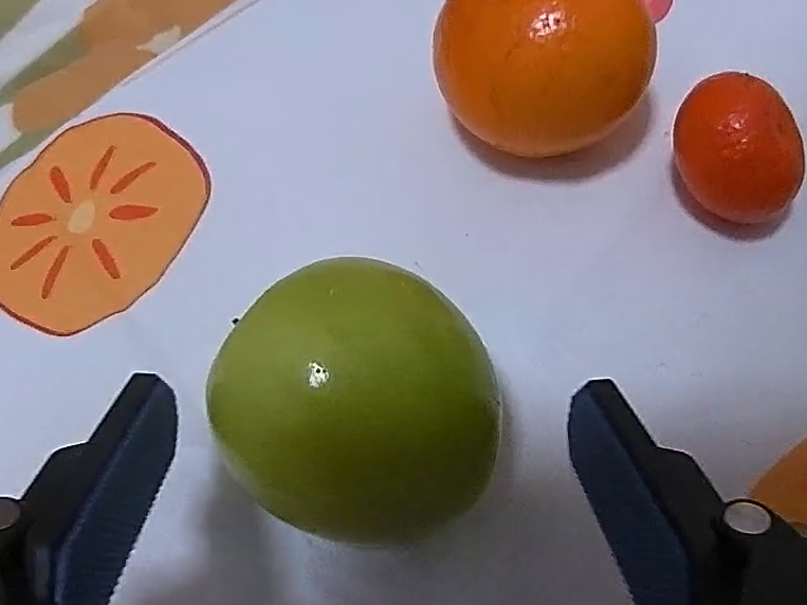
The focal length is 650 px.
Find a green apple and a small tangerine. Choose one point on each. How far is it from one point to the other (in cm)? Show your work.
Green apple: pixel (354, 400), depth ≈ 9.6 cm
Small tangerine: pixel (737, 148), depth ≈ 13.8 cm
Gap in the image plane ≈ 10.0 cm
Depth gap = 13.8 − 9.6 = 4.2 cm
Straight-line distance = √(gap in the image plane² + depth gap²) = √(10.0² + 4.2²) = 10.8 cm
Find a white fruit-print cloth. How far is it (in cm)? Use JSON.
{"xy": [487, 246], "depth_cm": 16.5}
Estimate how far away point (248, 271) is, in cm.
17.2
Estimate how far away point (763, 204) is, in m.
0.141
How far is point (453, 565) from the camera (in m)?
0.121
